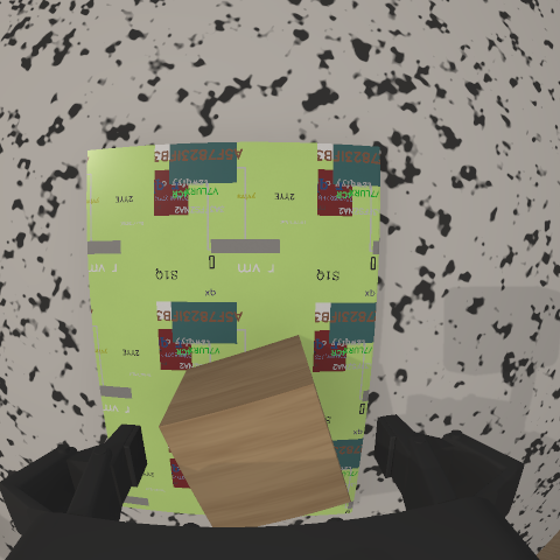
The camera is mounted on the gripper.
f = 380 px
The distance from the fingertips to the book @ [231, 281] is 73mm.
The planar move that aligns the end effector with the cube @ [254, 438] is 2mm left and 15mm up.
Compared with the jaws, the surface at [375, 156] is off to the right.
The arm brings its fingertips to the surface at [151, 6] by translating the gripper 57mm left, 208mm up and 45mm forward.
